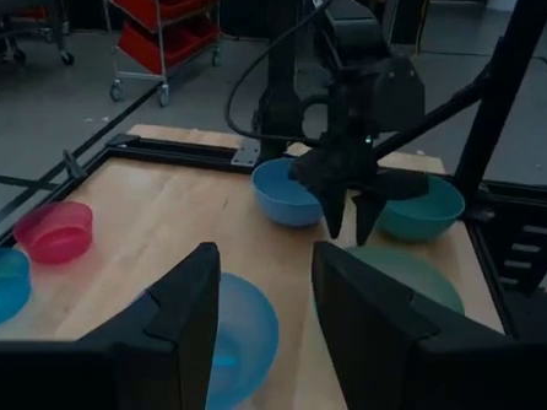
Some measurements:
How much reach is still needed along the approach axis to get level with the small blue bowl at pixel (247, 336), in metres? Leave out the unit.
0.294
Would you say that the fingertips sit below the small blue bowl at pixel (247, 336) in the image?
no
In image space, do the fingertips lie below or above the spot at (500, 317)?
above
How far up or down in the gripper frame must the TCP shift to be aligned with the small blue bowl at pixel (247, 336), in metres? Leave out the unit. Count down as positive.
0.270
